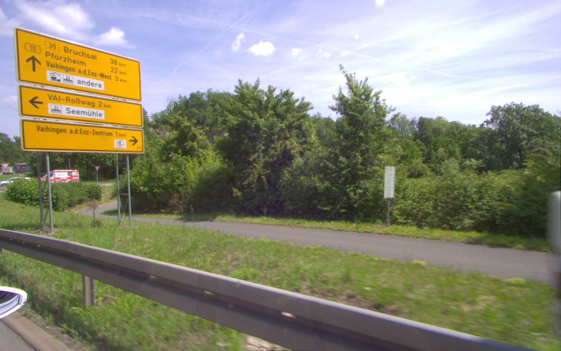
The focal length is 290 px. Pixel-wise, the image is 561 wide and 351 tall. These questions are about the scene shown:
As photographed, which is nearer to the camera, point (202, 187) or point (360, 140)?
point (360, 140)

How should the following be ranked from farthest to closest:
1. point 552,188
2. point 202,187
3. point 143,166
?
1. point 143,166
2. point 202,187
3. point 552,188

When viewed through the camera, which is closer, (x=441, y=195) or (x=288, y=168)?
(x=441, y=195)

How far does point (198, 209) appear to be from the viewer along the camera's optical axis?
53.1 feet

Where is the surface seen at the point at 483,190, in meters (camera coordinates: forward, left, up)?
(8.51, -6.00, -0.28)

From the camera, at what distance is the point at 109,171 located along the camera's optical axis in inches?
3002

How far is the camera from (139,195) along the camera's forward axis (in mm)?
23008

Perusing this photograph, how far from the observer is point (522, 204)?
292 inches

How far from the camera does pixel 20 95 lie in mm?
7072

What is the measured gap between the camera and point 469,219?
822 centimetres

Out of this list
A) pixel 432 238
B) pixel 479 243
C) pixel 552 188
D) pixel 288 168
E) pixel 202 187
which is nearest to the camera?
pixel 479 243

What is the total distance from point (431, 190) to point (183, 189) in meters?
14.3

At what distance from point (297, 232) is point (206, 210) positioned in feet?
27.0

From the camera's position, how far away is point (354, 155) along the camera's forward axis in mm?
11489

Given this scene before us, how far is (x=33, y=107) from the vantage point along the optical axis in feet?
23.5

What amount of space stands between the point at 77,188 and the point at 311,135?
26820mm

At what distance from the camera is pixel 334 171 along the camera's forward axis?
1149 cm

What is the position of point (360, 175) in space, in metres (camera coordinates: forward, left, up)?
(10.87, -3.00, 0.21)

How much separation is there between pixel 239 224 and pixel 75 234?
18.8 ft

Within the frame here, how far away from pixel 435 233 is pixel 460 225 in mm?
1398

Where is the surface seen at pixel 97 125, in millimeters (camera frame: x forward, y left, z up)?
(8250, 5283, 1522)

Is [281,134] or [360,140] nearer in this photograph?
[360,140]

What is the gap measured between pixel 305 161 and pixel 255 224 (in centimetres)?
336
